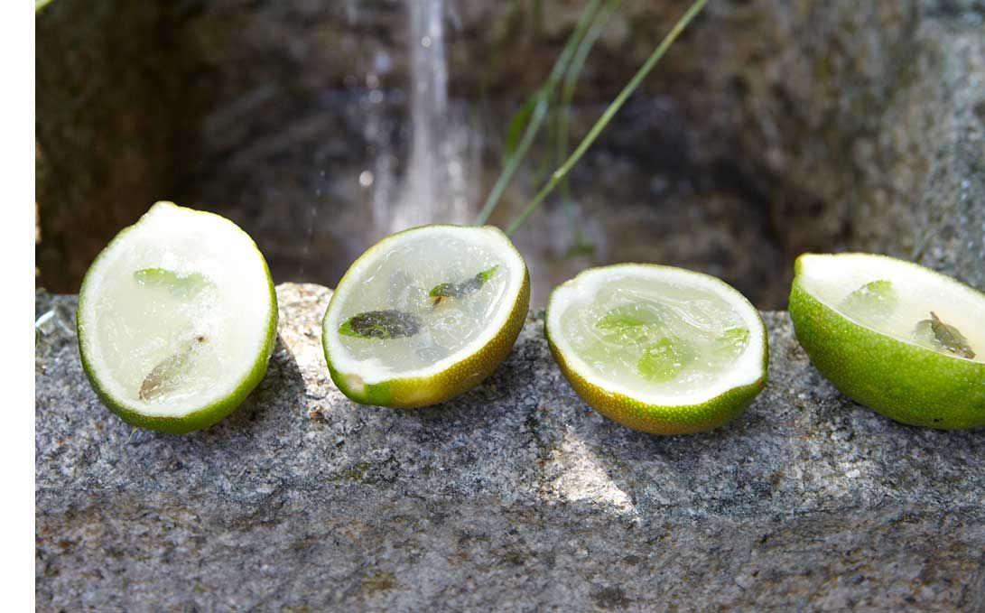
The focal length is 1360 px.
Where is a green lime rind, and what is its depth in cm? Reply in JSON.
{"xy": [194, 416], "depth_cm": 34.1}
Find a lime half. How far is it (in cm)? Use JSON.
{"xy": [177, 320], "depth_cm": 35.7}
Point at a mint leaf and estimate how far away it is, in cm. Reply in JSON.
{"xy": [381, 324], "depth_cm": 35.5}
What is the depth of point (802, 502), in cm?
34.9
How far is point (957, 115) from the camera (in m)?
0.441
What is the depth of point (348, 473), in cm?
35.2
